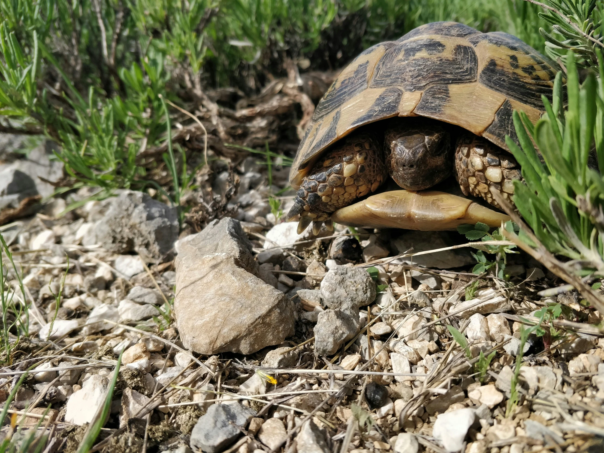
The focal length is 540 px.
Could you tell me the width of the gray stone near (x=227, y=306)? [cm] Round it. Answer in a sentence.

The width of the gray stone near (x=227, y=306) is 5 cm.

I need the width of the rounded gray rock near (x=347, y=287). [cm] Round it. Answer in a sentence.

The physical width of the rounded gray rock near (x=347, y=287) comes out to 2 cm.

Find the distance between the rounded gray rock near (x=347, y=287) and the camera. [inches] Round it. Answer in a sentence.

The rounded gray rock near (x=347, y=287) appears at a camera distance of 9 in.

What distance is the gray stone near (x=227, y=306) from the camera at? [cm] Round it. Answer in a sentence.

Looking through the camera, the gray stone near (x=227, y=306) is about 22 cm away.

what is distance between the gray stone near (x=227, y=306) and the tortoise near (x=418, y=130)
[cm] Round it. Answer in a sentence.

The vector from the gray stone near (x=227, y=306) to the tortoise near (x=418, y=130) has a length of 12 cm.

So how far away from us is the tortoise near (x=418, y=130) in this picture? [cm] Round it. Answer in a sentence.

The range from the camera to the tortoise near (x=418, y=130) is 24 cm.

